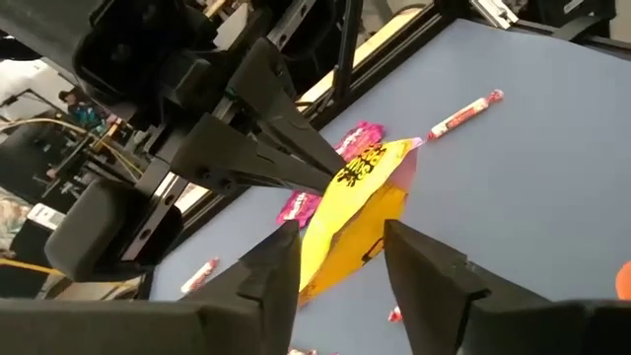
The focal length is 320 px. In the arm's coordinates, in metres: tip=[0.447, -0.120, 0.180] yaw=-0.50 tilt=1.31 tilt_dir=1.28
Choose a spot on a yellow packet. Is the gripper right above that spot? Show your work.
Yellow packet: pixel (362, 201)
Where the gripper would land: (347, 236)
Offset right in the picture ≈ 0.012 m
Offset up in the picture ≈ 0.002 m
Picture right, in the arm's axes = (cos(yaw), sin(yaw)) = (cos(-0.50), sin(-0.50)) = (0.878, -0.479)
Picture up, in the arm's axes = (-sin(yaw), cos(yaw)) = (0.479, 0.878)
Move = offset right × picture right + offset up × picture up = 0.012 × (0.878, -0.479) + 0.002 × (0.479, 0.878) = (0.011, -0.004) m
Goal = tip + move = (0.447, -0.120) + (0.011, -0.004) = (0.458, -0.124) m
Length of the move = √(0.011² + (-0.004)²) = 0.012 m
Lined up (within 0.02 m)? 0.012 < 0.02, so yes
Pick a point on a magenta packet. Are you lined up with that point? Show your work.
Magenta packet: pixel (299, 208)
Where the gripper would land: (347, 236)
Offset right in the picture ≈ -0.172 m
Offset up in the picture ≈ 0.255 m
Picture right, in the arm's axes = (cos(yaw), sin(yaw)) = (cos(-0.50), sin(-0.50)) = (0.878, -0.479)
Picture up, in the arm's axes = (-sin(yaw), cos(yaw)) = (0.479, 0.878)
Move = offset right × picture right + offset up × picture up = -0.172 × (0.878, -0.479) + 0.255 × (0.479, 0.878) = (-0.029, 0.306) m
Goal = tip + move = (0.447, -0.120) + (-0.029, 0.306) = (0.418, 0.186) m
Length of the move = √((-0.029)² + 0.306²) = 0.307 m
Lined up (within 0.02 m)? 0.307 ≥ 0.02, so no
